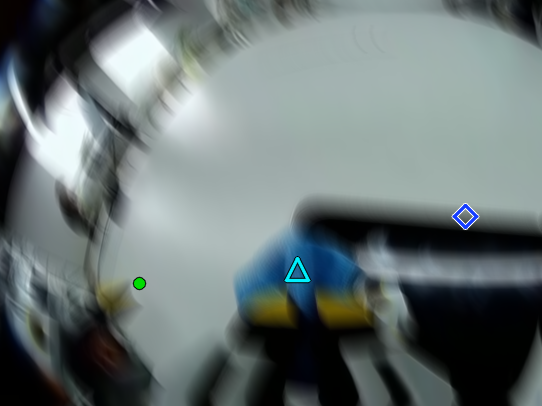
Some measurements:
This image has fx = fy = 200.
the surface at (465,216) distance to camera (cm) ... 9.6
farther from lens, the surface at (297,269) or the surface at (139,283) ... surface at (139,283)
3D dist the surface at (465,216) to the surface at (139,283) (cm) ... 39.9
